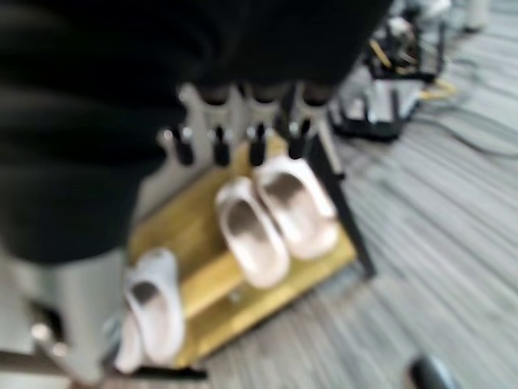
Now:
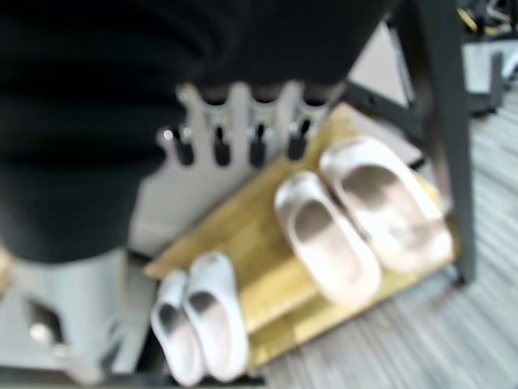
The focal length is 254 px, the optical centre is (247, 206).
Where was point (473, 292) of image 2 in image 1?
[375, 284]
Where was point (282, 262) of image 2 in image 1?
[217, 256]
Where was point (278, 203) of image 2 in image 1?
[217, 204]
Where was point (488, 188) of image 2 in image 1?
[389, 200]
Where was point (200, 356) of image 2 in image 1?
[139, 344]
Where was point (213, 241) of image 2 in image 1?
[159, 241]
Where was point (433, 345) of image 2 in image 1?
[345, 329]
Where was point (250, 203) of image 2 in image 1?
[195, 206]
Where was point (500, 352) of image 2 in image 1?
[395, 332]
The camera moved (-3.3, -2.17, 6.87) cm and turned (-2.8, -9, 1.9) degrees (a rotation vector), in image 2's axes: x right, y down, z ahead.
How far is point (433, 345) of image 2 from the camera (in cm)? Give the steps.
Match in image 1: (345, 329)
Lens distortion: small
Corrected for the turn = (345, 329) rotated by (2.8, 9, -1.9) degrees = (395, 319)
Disparity in x = 395 - 433 = -38 px
Pixels from centre = 395 - 247 = 148 px
Depth = (focal length × move right - pixels from centre × move ahead) / disparity = (254 × (-3.3) - 148 × 6.87) / (-38) = (-838.2 - 1016.76) / (-38) = -1854.96 / (-38) = 48.8 cm
